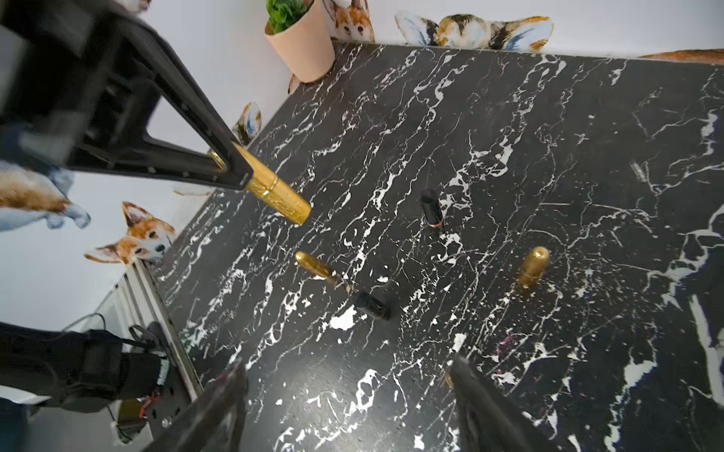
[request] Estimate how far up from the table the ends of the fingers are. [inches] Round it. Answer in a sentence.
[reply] The tool tip's height over the table is 9 in.
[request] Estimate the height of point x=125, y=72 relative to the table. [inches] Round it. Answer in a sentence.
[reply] Relative to the table, the height of point x=125, y=72 is 12 in.
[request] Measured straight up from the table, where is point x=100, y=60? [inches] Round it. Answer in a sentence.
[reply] Point x=100, y=60 is 12 in above the table.
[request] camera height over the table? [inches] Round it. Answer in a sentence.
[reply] The camera is 13 in above the table.
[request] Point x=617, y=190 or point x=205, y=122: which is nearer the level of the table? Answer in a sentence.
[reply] Of point x=617, y=190 and point x=205, y=122, point x=617, y=190 is lower.
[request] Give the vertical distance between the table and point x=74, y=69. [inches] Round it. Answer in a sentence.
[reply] Relative to the table, the height of point x=74, y=69 is 12 in.
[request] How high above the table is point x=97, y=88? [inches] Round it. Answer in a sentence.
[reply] Relative to the table, the height of point x=97, y=88 is 12 in.
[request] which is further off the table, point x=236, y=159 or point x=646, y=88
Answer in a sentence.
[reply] Of point x=236, y=159 and point x=646, y=88, point x=236, y=159 is higher.
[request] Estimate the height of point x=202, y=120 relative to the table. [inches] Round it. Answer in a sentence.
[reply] Point x=202, y=120 is 11 in above the table.
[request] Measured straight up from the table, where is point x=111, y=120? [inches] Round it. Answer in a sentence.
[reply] Point x=111, y=120 is 12 in above the table.
